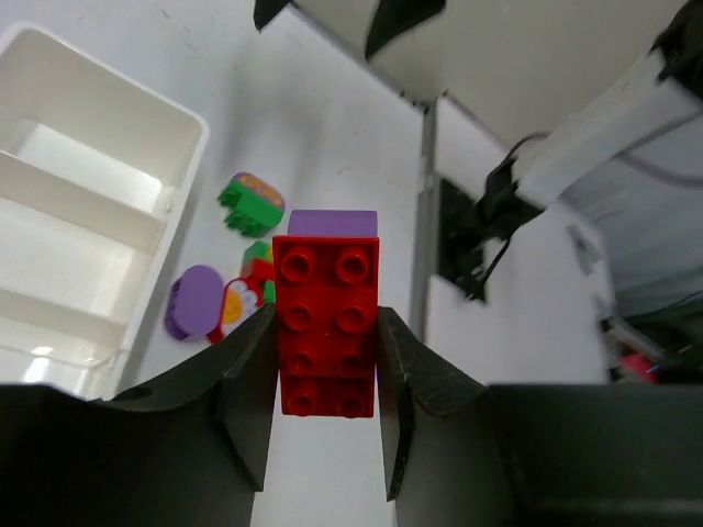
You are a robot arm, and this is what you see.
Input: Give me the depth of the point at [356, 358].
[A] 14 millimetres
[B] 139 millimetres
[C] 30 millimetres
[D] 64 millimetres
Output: B
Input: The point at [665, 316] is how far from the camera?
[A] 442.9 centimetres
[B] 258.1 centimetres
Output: B
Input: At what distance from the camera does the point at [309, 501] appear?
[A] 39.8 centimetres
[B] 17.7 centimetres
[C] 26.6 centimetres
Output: A
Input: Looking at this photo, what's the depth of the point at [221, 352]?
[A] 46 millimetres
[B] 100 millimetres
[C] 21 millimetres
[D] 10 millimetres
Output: B
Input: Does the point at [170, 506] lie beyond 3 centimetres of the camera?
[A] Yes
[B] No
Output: A
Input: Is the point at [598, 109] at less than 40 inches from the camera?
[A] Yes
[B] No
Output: A
